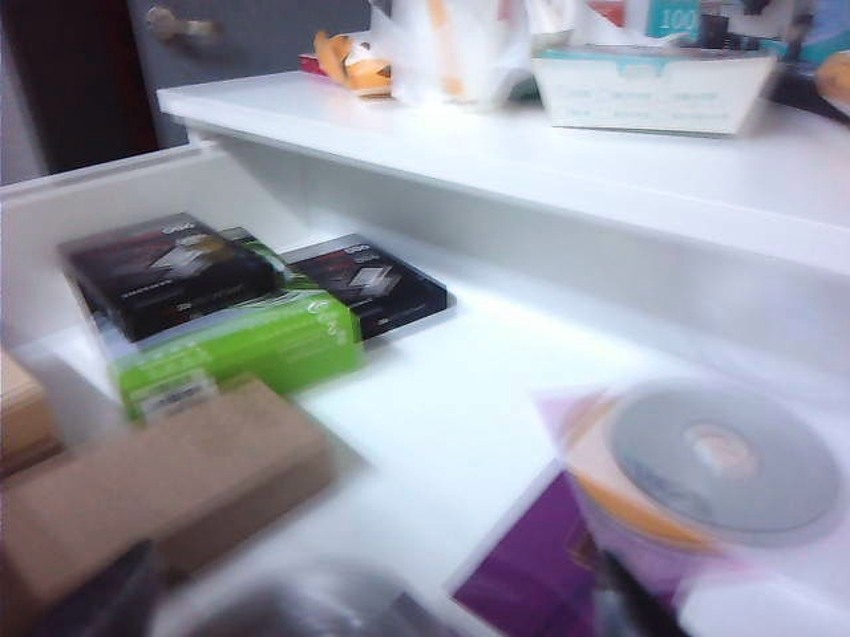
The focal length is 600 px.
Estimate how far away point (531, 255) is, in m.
0.456
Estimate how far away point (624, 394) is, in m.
0.380
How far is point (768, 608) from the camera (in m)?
0.259
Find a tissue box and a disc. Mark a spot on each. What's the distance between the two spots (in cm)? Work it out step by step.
Tissue box: pixel (594, 86), depth ≈ 34.9 cm
Disc: pixel (721, 457), depth ≈ 32.9 cm
Gap in the image plane ≈ 21.8 cm
Depth gap = 34.9 - 32.9 = 2.0 cm
Straight-line distance = √(gap in the image plane² + depth gap²) = √(21.8² + 2.0²) = 21.9 cm
